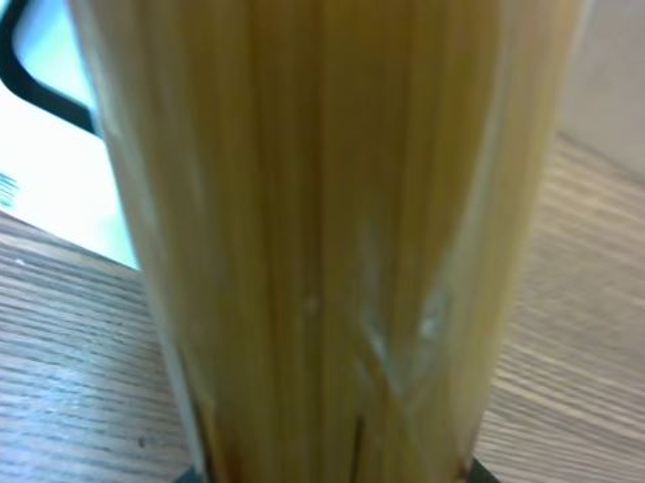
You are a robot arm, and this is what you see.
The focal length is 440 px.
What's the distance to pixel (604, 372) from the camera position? around 24.9 cm
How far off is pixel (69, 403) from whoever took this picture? around 16.5 cm
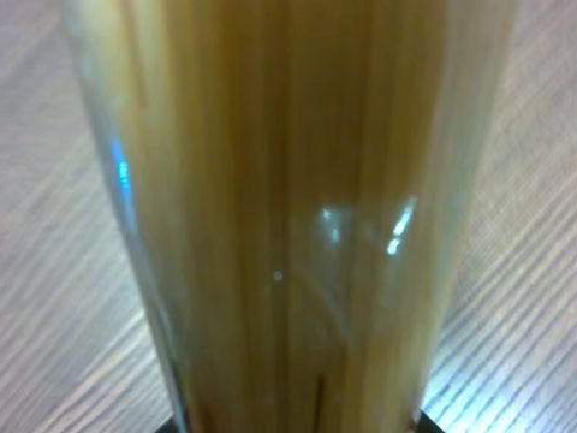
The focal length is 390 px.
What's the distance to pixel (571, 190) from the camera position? around 26.9 cm
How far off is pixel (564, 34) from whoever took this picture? around 27.9 cm
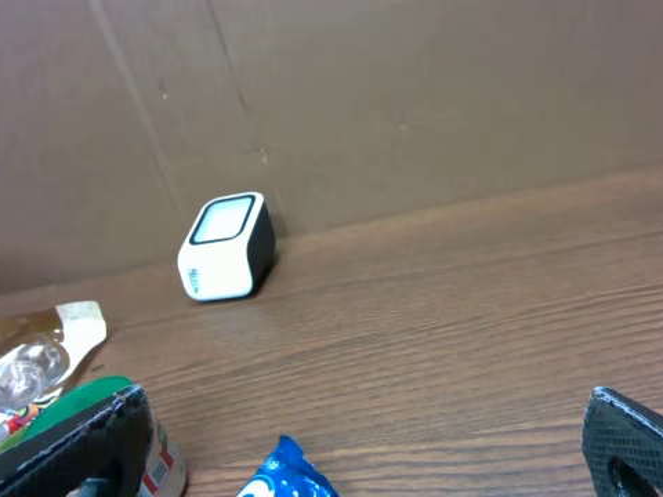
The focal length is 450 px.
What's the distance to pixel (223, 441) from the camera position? around 34.3 cm
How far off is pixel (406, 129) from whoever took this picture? around 57.4 cm
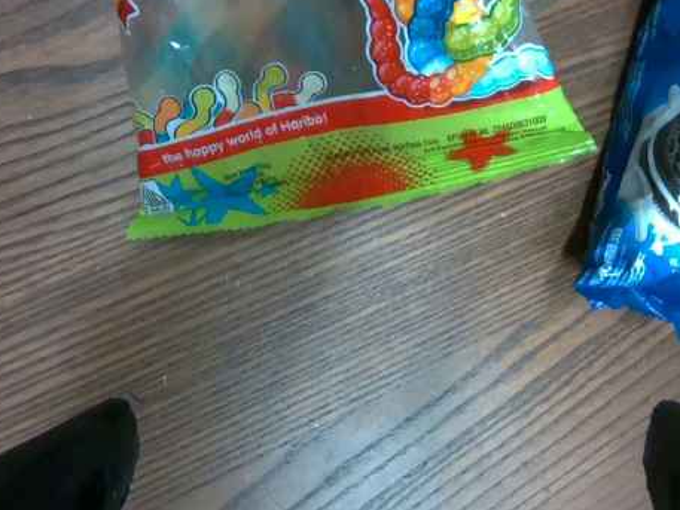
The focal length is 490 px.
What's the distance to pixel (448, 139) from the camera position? around 13.8 cm
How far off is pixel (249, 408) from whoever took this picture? around 18.7 cm
